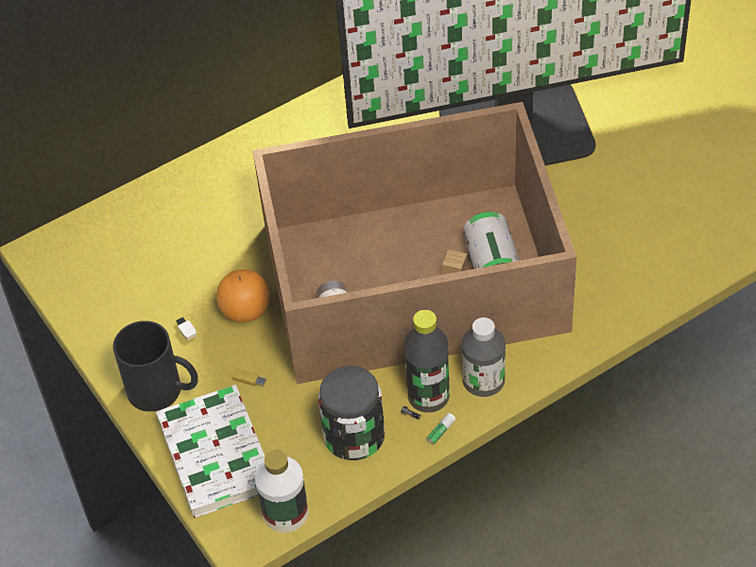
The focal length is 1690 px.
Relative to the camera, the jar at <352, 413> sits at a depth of 2.22 meters.
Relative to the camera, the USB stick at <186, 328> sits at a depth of 2.45 meters.
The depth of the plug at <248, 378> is 2.39 meters.
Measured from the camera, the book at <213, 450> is 2.30 meters away.
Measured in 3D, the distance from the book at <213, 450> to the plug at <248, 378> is 0.13 meters.
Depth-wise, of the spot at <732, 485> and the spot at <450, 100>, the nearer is the spot at <450, 100>.
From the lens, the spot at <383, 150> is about 2.48 meters away.
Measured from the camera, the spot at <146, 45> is 2.47 meters away.
